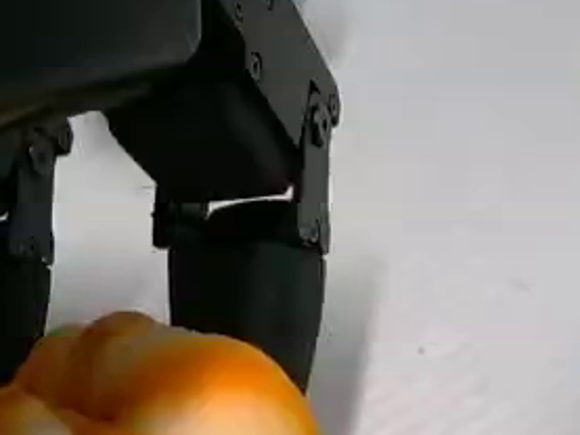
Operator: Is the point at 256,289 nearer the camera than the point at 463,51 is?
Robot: Yes
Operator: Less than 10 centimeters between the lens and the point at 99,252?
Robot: No
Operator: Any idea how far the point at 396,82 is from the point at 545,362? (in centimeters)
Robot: Around 11.8 centimeters
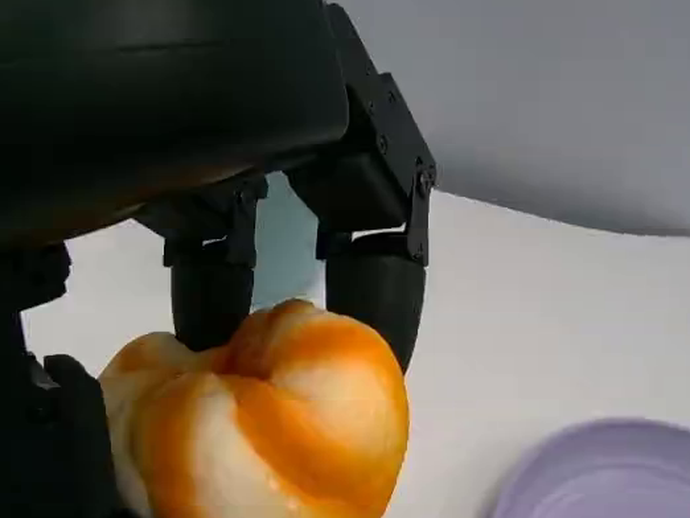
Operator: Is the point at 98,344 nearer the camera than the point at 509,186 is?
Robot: Yes
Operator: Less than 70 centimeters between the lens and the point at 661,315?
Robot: Yes
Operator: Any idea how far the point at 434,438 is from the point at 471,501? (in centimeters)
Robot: Around 3.4 centimeters
